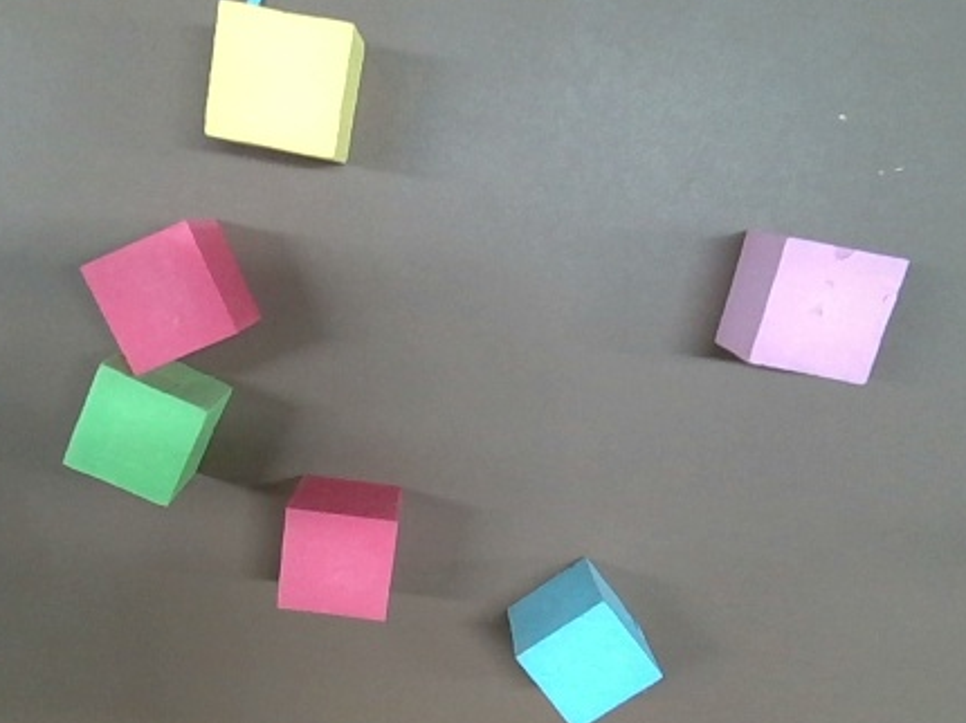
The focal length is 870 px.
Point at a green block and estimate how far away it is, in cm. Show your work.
Position in the image: (144, 425)
Opposite edges: (88, 399), (206, 448)
Size in pixels = √((206 − 88)² + (448 − 399)²) = 128 px
Real size ≈ 6.5 cm
Distance from the camera = focal length × real size ÷ size in pixels = 870 × 6.5 ÷ 128 = 44.2 cm
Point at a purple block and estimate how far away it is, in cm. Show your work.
Position in the image: (809, 301)
Opposite edges: (730, 291), (887, 323)
Size in pixels = √((887 − 730)² + (323 − 291)²) = 160 px
Real size ≈ 7.7 cm
Distance from the camera = focal length × real size ÷ size in pixels = 870 × 7.7 ÷ 160 = 41.9 cm
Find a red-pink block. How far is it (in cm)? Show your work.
Position in the image: (169, 290)
Opposite edges: (146, 237), (196, 349)
Size in pixels = √((196 − 146)² + (349 − 237)²) = 123 px
Real size ≈ 5.9 cm
Distance from the camera = focal length × real size ÷ size in pixels = 870 × 5.9 ÷ 123 = 41.7 cm
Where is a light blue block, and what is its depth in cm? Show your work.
Position in the image: (578, 643)
Opposite edges: (540, 586), (620, 703)
Size in pixels = √((620 − 540)² + (703 − 586)²) = 142 px
Real size ≈ 8.0 cm
Distance from the camera = focal length × real size ÷ size in pixels = 870 × 8.0 ÷ 142 = 49.0 cm
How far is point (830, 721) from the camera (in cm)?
54.4
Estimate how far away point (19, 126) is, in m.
0.46
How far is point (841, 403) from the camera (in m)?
0.49
